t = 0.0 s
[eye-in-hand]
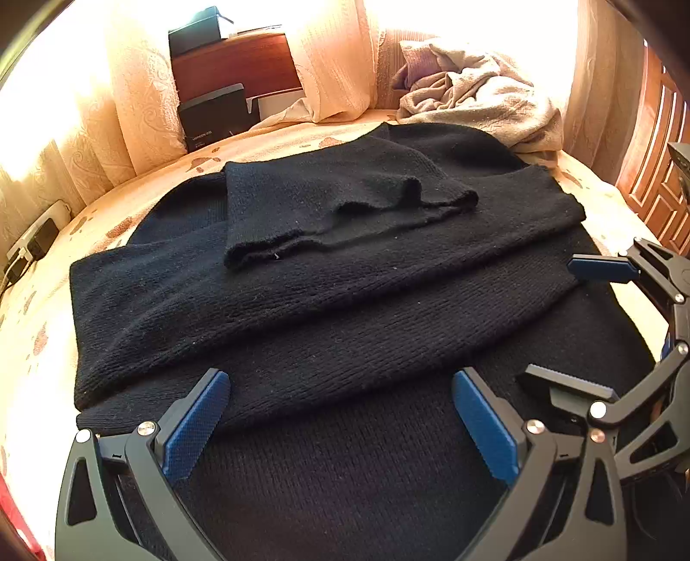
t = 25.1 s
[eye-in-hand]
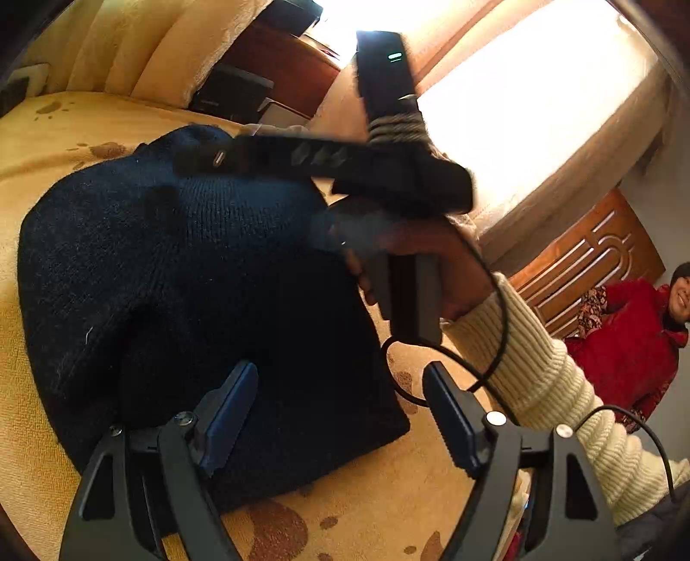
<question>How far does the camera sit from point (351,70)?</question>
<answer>26.5cm.</answer>
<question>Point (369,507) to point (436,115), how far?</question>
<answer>64.8cm.</answer>
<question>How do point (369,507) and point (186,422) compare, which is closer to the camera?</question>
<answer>Point (186,422).</answer>
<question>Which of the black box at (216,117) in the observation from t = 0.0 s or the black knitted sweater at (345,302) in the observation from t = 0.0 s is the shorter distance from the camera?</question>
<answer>The black knitted sweater.</answer>
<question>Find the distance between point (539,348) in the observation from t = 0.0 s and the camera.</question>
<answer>10.9cm.</answer>
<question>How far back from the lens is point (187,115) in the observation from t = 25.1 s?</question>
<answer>24.6cm.</answer>
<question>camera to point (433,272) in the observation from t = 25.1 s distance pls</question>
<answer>15.5cm.</answer>
